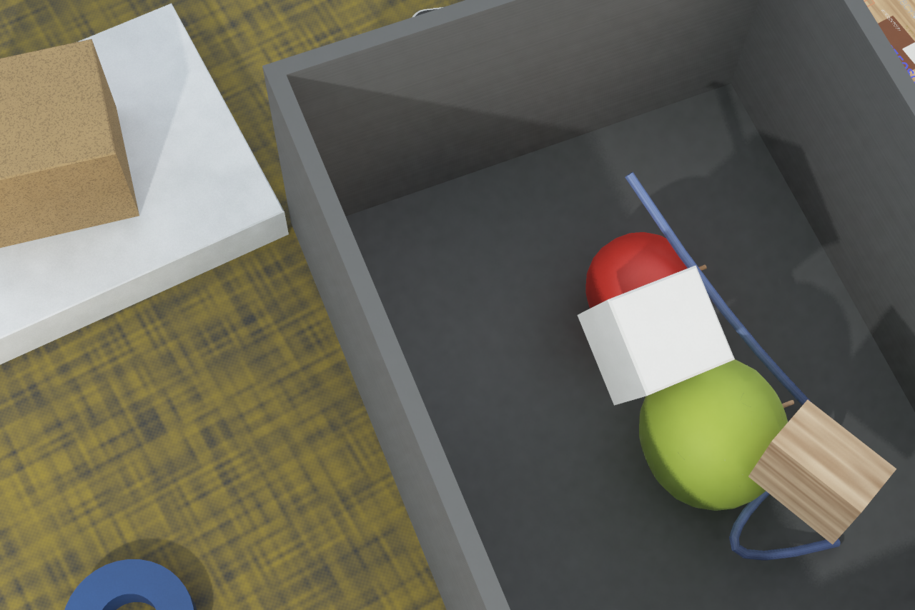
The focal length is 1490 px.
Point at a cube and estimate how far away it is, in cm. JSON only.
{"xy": [655, 336], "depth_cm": 72.2}
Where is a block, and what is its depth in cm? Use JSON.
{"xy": [820, 471], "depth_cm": 71.0}
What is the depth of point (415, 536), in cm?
81.7
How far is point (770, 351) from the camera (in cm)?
86.3
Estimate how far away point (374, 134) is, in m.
0.82
